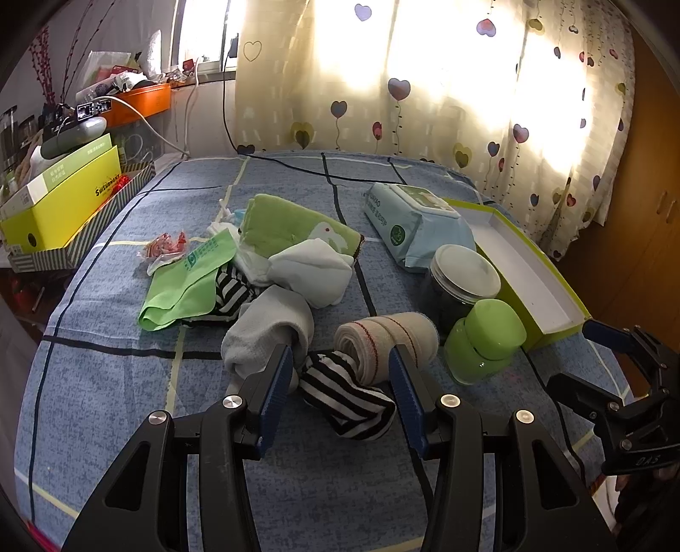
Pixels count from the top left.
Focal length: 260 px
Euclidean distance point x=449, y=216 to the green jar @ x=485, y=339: 6.3 inches.
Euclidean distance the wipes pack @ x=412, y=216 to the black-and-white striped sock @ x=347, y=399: 8.0 inches.
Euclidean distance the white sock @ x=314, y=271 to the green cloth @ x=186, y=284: 4.7 inches.
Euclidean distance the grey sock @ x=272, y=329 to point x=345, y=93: 23.4 inches.
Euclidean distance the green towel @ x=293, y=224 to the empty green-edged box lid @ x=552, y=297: 15.3 inches.
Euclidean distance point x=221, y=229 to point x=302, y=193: 7.0 inches.
